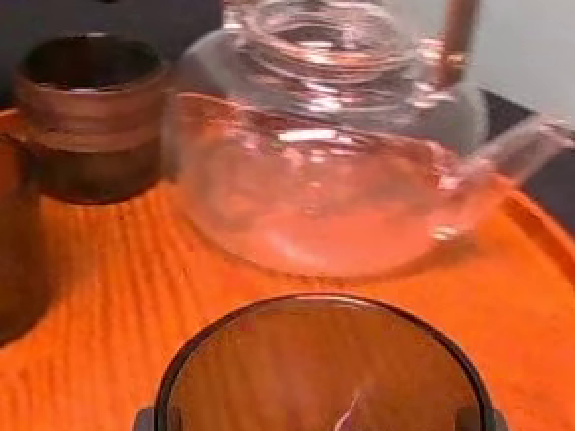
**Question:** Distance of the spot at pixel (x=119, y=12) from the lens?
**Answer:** ~23.5 inches

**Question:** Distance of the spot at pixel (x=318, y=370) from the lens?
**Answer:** ~7.6 inches

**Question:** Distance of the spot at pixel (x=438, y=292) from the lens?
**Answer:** ~12.9 inches

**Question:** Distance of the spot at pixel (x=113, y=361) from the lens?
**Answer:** ~11.1 inches

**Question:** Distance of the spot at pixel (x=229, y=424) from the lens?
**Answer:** ~7.4 inches

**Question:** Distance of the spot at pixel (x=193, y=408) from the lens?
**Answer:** ~7.1 inches

